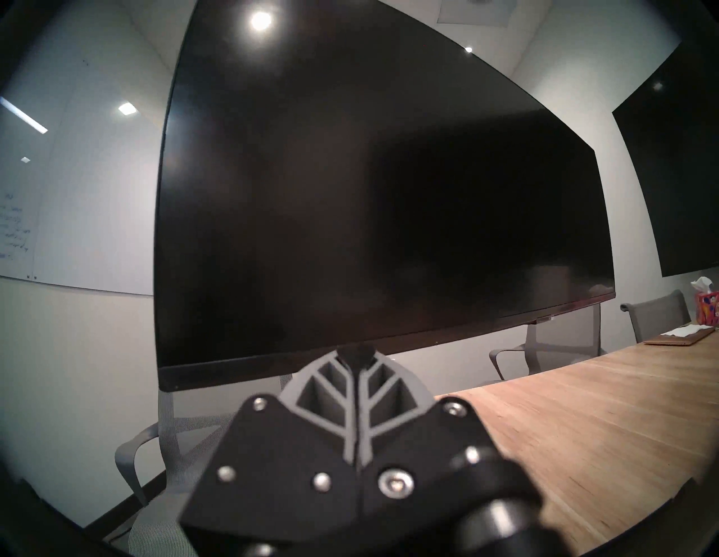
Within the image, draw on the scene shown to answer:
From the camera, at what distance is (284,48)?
0.16m

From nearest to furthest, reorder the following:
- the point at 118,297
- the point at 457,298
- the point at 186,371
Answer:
the point at 186,371
the point at 457,298
the point at 118,297

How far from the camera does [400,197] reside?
0.595ft

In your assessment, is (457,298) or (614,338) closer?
(457,298)

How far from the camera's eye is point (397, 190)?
7.12 inches

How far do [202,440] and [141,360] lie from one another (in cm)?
88.9

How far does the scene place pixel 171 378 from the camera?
112mm

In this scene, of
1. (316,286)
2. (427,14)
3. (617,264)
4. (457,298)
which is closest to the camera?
(316,286)

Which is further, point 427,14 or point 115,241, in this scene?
point 427,14

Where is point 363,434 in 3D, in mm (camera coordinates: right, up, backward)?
(1, -44, -73)

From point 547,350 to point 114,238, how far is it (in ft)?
8.26

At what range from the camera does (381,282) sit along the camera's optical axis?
165 mm

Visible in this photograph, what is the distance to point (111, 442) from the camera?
1.03m

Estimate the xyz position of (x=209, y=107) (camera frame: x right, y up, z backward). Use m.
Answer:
(-0.080, 0.091, -0.132)

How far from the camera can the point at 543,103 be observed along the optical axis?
194.6 cm

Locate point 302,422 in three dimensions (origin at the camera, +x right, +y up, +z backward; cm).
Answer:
(-1.5, -3.9, -7.1)

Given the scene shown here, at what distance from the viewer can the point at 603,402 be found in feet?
1.49

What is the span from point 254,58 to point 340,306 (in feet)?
0.52

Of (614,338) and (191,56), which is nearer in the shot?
(191,56)

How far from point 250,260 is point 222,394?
3.157 feet

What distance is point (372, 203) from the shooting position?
0.558 feet

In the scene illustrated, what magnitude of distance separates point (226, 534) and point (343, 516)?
0.075ft

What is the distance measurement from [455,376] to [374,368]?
2.56 metres
